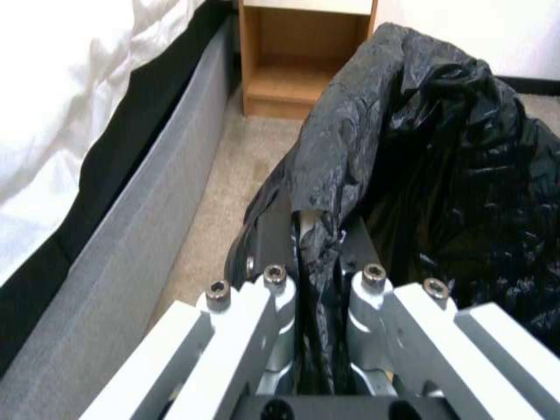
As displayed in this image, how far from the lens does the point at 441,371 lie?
6.6 centimetres

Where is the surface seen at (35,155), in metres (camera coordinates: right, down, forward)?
(-0.203, -0.033, 0.235)

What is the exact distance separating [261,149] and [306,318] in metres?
0.826

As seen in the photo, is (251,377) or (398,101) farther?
(398,101)

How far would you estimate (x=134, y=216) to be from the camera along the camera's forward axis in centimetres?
48.0

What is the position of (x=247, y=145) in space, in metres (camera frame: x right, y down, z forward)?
(-0.102, -0.153, 0.915)

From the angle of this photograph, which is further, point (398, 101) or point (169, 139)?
point (169, 139)

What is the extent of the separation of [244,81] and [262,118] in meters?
0.112

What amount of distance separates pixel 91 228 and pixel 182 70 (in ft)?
1.266

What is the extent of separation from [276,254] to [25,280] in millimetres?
370

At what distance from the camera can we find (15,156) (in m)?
0.217

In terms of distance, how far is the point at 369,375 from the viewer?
95mm

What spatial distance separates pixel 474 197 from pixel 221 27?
3.069 ft

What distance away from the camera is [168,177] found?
578 millimetres

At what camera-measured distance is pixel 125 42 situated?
0.358 m

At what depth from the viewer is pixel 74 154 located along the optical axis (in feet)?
0.950

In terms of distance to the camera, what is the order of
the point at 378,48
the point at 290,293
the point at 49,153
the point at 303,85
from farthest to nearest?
the point at 303,85 → the point at 49,153 → the point at 378,48 → the point at 290,293

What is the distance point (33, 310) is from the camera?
1.110ft

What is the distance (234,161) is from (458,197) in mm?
746

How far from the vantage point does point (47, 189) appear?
25.0 centimetres

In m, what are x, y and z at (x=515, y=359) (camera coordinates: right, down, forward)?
(0.055, 0.026, 0.066)

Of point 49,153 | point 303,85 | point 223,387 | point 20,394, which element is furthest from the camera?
point 303,85

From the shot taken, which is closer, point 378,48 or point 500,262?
point 378,48
